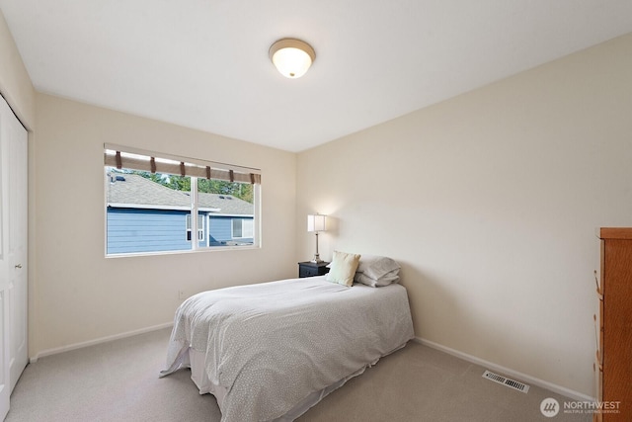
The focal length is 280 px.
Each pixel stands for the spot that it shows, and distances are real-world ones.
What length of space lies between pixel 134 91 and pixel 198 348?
2.36 m

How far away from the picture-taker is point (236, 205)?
4141 mm

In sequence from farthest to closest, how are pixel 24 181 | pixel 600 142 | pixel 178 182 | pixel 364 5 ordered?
pixel 178 182 → pixel 24 181 → pixel 600 142 → pixel 364 5

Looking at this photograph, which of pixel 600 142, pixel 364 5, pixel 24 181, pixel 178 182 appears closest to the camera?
pixel 364 5

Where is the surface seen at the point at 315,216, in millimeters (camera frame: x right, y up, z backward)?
(-7, -82, -3918)

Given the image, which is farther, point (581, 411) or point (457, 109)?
point (457, 109)

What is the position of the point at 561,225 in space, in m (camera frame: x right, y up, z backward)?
(1.87, -0.11, -2.14)

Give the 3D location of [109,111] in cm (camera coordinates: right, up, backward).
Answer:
(-222, 107, -302)

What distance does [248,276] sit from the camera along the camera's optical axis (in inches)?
162

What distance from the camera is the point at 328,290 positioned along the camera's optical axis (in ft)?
8.95

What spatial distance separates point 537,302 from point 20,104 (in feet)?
14.0

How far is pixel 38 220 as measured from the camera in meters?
2.62

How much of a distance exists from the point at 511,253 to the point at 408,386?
1.39m

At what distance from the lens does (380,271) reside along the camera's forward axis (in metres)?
2.98

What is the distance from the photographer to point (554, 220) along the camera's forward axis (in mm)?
2174

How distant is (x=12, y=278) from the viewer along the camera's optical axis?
205 cm

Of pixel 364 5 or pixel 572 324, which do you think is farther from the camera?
pixel 572 324

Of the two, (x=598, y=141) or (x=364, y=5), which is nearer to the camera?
(x=364, y=5)

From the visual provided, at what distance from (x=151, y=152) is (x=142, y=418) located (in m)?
2.63

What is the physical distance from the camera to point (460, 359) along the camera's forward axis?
2646 mm

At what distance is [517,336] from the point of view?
7.64 feet

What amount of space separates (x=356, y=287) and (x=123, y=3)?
9.12 ft

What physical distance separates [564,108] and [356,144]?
2.08 m
